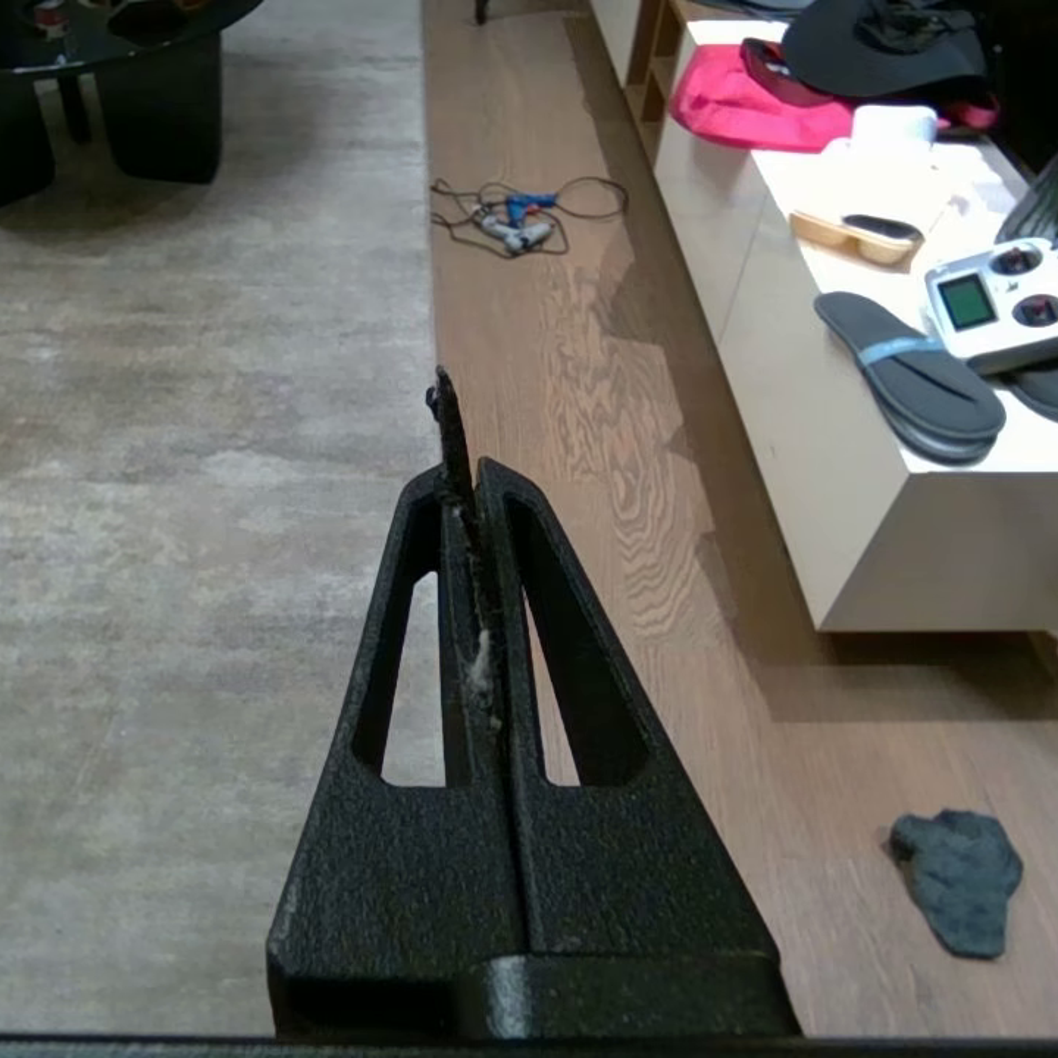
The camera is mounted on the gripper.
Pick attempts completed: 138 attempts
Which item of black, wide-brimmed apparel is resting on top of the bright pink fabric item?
Hat
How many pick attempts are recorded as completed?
A total of 138 attempts are recorded as completed.
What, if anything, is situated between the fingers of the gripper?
A thin, dark, strip-like piece is situated between the gripper's fingers.
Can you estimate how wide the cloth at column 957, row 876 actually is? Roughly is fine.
Approximately 13 centimeters.
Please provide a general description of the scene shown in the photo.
The photo shows an indoor room with a wooden floor, a greyish rug on the left and a long, light-coloured cabinet on the right bearing various items. A black gripper extends into the foreground, while a crumpled dark grey item and a tangle of cables with blue and grey parts lie on the floor. Part of a dark table is visible at the upper left.
